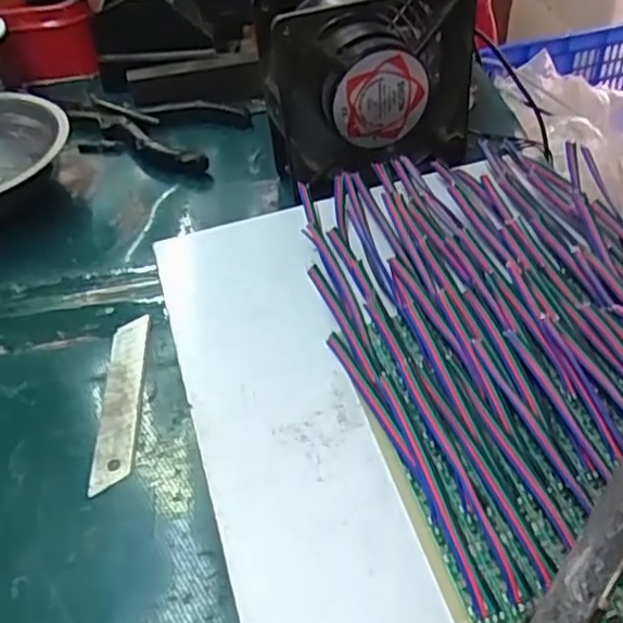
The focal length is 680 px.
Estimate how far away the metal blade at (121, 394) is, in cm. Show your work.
Edges: (136, 319), (108, 488)
True size: about 8.1 cm
Size in the image = sqrt((136 - 108)^2 + (488 - 319)^2) = 171 px
Depth = focal length * true size / size in the image = 680 * 8.1 / 171 = 32.2 cm
